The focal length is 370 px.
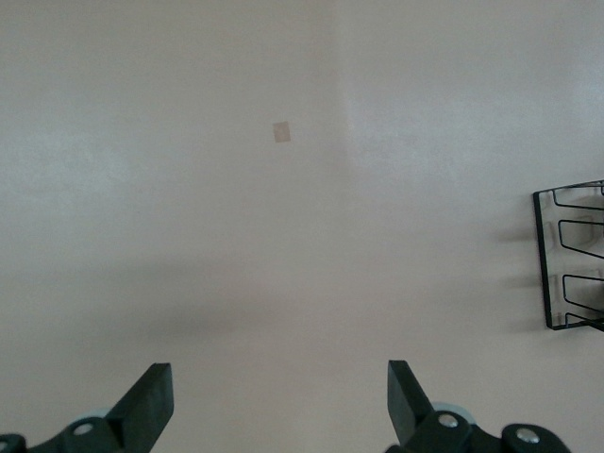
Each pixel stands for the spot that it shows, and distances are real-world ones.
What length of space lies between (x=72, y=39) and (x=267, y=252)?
0.43 metres

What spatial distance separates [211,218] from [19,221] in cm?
29.8

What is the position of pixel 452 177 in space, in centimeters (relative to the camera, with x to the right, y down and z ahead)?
(22.9, -8.2, 56.6)

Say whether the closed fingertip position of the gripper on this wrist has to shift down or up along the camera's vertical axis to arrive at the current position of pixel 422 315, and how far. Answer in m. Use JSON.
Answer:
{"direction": "down", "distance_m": 0.074}

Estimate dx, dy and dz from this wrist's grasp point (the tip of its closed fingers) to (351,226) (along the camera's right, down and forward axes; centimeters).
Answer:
(8.3, -6.9, 40.6)

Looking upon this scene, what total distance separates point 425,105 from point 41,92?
22.80 inches

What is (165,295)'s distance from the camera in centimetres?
57.5

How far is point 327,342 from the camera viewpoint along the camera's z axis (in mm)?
586

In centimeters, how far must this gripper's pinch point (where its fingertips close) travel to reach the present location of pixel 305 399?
48.1

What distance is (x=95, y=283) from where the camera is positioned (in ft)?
1.88

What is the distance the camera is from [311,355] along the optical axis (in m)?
0.59

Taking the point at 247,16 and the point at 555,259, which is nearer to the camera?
the point at 247,16

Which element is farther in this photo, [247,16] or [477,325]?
[477,325]

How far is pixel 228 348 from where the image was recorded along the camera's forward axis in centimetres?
58.5

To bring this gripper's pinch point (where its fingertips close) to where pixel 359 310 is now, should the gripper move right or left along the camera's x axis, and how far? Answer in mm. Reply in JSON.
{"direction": "right", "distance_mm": 96}

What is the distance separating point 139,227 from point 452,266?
495 millimetres

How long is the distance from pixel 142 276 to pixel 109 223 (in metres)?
0.10

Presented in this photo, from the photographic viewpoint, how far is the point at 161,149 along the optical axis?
0.55 metres

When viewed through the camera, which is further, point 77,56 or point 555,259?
point 555,259

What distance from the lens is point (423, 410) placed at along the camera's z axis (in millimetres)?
114

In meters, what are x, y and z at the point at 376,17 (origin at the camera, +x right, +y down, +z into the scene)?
(0.106, -0.318, 0.542)

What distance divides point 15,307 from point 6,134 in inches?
10.53

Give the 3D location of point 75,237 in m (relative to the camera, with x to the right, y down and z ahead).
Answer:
(-0.356, 0.010, 0.564)

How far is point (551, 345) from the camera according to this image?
1.950 feet

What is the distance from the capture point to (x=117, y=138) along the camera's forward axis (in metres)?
0.55
